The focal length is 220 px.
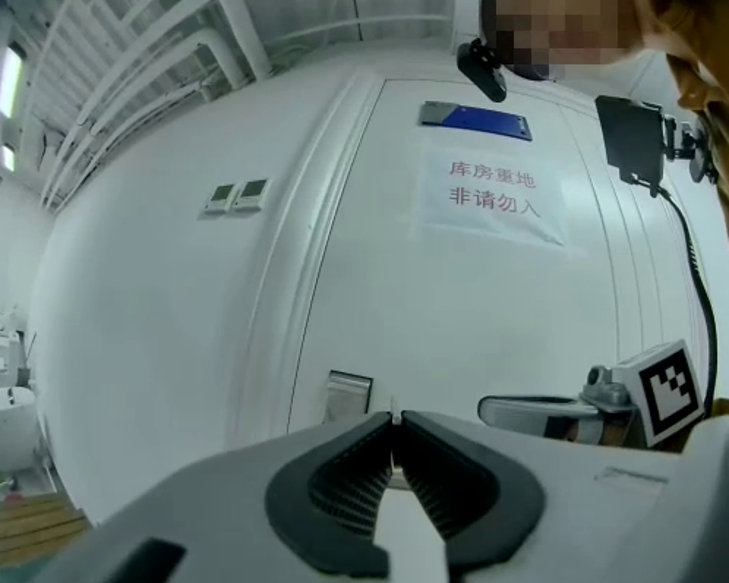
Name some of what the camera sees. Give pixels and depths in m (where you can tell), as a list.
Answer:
- white sign (494, 195): 0.383 m
- plate (347, 394): 0.318 m
- key (395, 406)

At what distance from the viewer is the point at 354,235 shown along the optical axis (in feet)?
1.345

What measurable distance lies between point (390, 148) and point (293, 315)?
42.4cm

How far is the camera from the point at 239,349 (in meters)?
0.366

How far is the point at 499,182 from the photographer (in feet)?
1.280

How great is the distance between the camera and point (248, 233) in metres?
0.452

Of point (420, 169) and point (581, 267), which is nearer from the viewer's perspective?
point (581, 267)

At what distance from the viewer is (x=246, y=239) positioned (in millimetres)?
448

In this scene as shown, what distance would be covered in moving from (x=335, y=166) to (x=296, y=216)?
0.508ft

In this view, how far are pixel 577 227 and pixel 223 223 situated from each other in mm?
783

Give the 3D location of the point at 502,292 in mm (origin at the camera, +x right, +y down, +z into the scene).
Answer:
(230, -2, 327)

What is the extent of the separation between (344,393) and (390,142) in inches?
21.31

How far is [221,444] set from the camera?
0.319 m

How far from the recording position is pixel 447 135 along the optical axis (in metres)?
0.456

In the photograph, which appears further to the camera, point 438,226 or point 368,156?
point 368,156

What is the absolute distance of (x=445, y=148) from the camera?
44.2 centimetres

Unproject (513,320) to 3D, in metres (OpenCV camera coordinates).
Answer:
(0.241, 0.044, 0.310)
